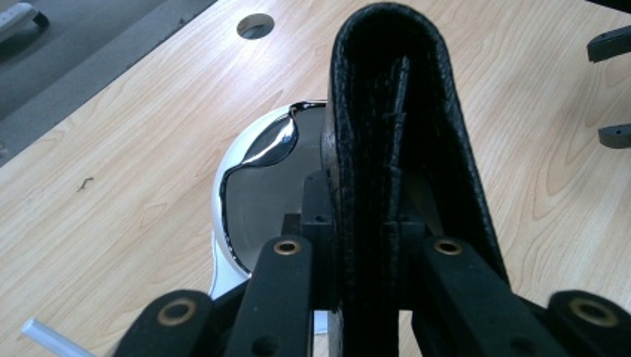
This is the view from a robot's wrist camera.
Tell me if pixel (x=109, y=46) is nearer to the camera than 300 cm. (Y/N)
Y
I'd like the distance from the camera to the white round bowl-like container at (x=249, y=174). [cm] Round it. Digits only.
18
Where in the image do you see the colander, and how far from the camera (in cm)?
no colander in this image
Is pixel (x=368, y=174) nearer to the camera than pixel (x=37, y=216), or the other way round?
pixel (x=368, y=174)
